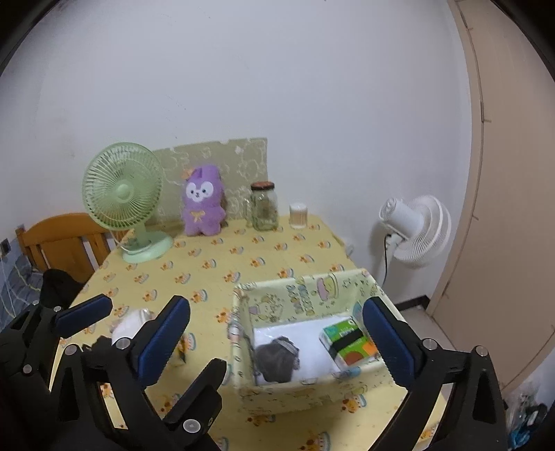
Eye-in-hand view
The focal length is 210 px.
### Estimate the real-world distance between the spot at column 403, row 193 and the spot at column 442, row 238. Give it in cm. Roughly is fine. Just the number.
31

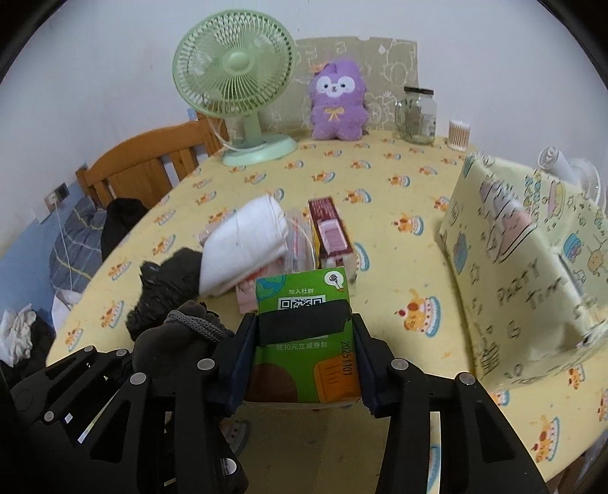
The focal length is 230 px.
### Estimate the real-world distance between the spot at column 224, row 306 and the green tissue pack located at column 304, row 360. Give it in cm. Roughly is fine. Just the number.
12

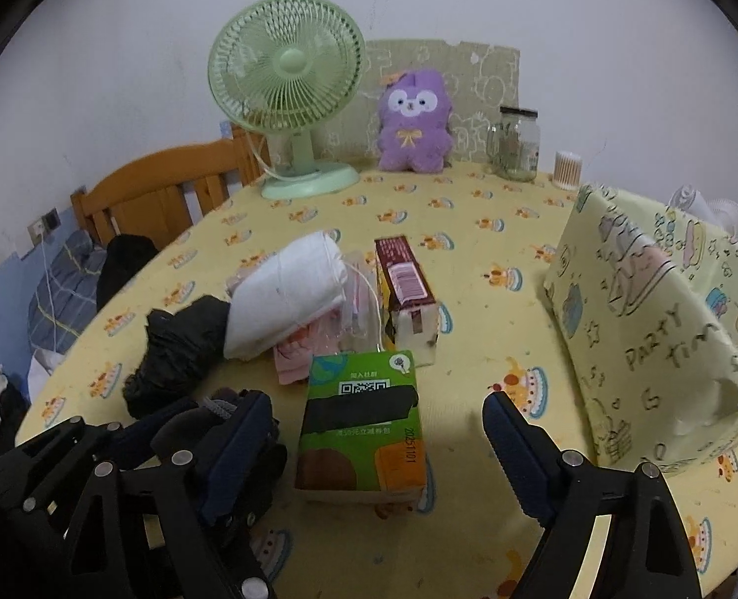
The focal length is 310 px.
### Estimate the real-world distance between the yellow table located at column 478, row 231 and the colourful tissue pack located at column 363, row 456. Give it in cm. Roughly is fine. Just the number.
27

